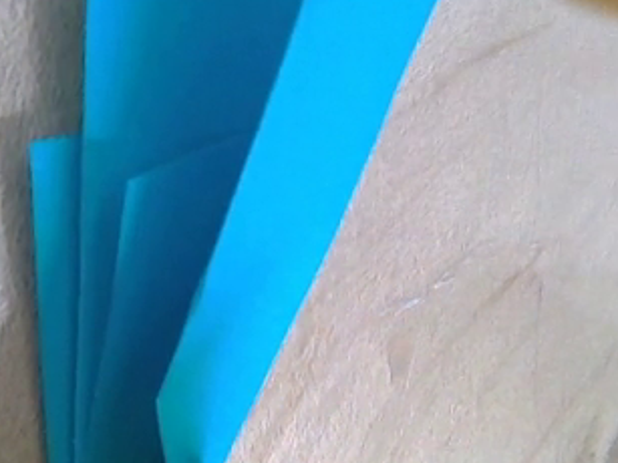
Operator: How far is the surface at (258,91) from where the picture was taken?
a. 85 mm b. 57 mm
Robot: a. 85 mm
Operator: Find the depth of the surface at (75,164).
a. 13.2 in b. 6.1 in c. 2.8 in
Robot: c. 2.8 in
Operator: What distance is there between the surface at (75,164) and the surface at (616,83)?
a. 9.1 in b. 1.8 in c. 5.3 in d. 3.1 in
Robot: c. 5.3 in
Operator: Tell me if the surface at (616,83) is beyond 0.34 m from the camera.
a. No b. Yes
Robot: a. No
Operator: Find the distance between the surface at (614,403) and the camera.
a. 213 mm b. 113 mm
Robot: a. 213 mm
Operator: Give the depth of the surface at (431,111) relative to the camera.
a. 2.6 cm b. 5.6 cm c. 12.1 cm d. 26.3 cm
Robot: c. 12.1 cm
